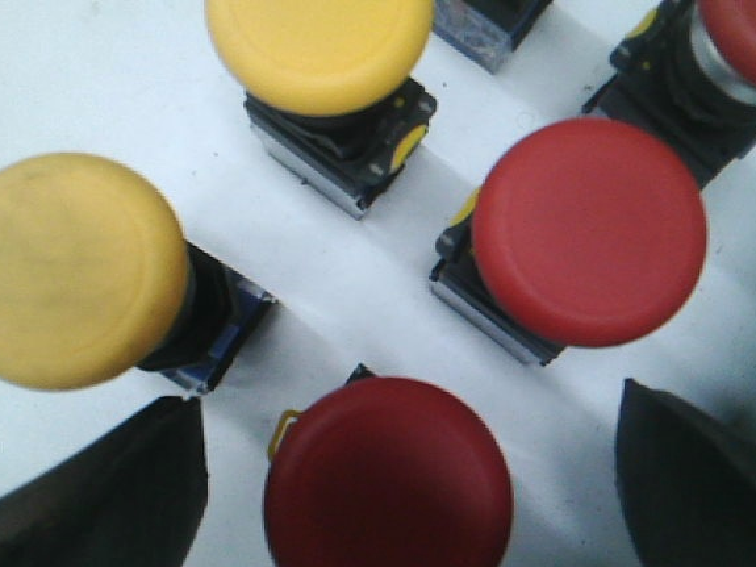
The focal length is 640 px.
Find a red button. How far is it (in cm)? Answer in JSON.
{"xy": [387, 503], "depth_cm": 9.7}
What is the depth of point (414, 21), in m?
0.108
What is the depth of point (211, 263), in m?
0.142
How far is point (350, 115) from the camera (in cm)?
12.5
